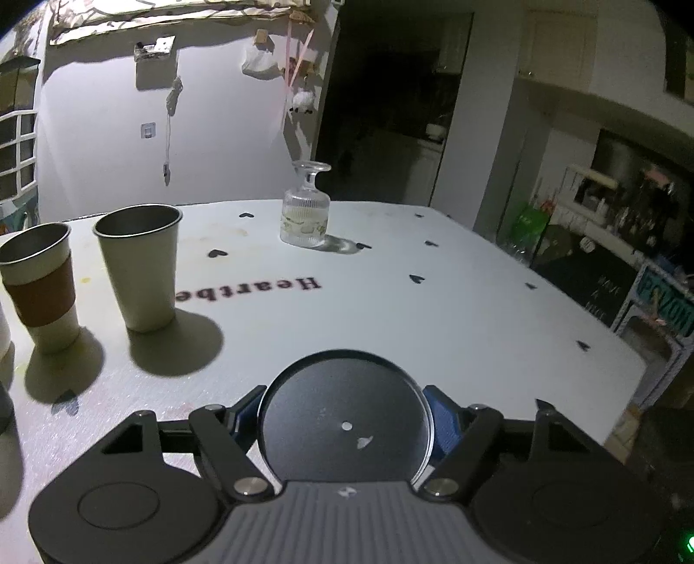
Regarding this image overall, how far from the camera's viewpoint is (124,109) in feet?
2.388

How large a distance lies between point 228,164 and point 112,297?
0.952m

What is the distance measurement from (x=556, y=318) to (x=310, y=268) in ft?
1.284

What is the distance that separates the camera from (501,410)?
26.3 cm

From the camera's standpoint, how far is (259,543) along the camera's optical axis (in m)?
0.044

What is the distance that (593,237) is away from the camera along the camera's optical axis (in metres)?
1.192

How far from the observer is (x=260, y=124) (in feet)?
3.323

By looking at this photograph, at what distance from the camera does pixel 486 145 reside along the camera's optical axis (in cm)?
154.6

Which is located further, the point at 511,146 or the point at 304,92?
the point at 511,146

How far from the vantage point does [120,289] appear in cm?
22.5

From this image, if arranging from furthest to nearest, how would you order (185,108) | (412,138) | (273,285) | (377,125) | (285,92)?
(377,125) → (412,138) → (285,92) → (185,108) → (273,285)

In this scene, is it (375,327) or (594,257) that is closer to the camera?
(375,327)

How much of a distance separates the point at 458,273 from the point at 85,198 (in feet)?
3.996

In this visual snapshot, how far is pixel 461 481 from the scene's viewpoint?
61mm

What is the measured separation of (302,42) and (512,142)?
1292mm

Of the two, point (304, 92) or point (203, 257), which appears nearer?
point (203, 257)

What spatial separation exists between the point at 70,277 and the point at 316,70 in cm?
117.3

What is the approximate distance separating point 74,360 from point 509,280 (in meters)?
0.629

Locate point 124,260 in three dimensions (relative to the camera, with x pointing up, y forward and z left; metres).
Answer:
(0.044, 0.208, 0.173)

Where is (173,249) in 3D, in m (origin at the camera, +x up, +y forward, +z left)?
(0.057, 0.241, 0.145)

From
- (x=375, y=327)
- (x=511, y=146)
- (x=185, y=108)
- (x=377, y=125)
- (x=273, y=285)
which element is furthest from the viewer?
(x=377, y=125)

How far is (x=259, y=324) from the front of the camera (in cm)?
30.3

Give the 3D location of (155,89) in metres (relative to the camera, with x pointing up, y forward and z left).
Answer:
(0.766, 0.742, 0.643)
